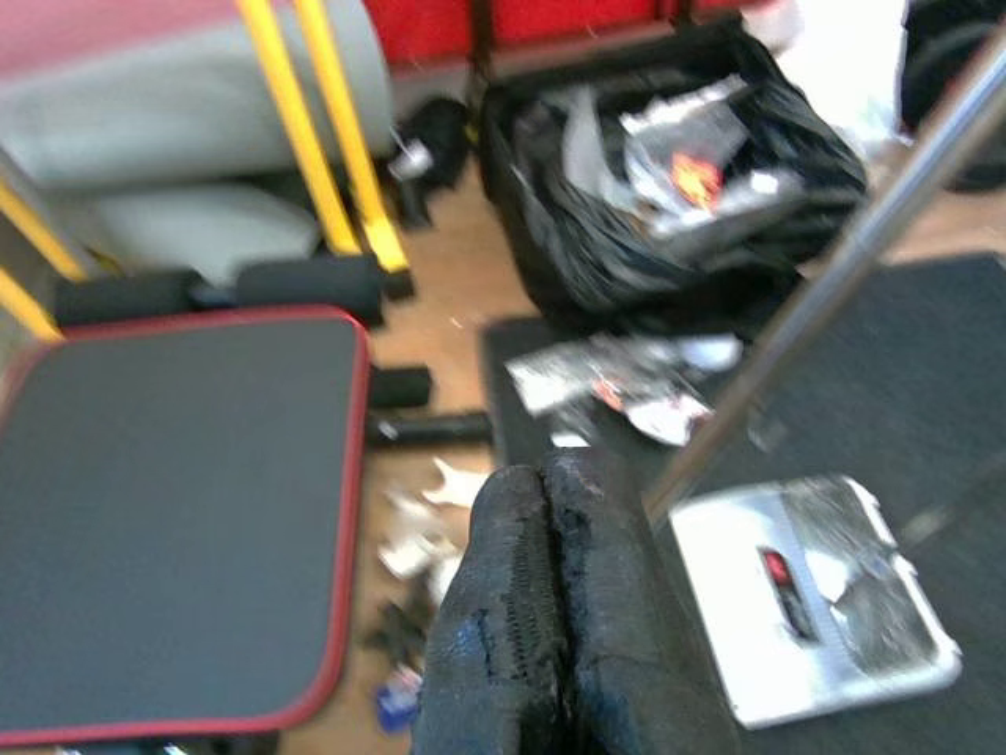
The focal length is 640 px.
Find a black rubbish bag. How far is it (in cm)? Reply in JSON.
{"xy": [591, 268], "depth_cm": 84.8}
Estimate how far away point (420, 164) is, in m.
1.290
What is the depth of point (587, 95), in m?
0.944
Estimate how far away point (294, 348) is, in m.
0.487
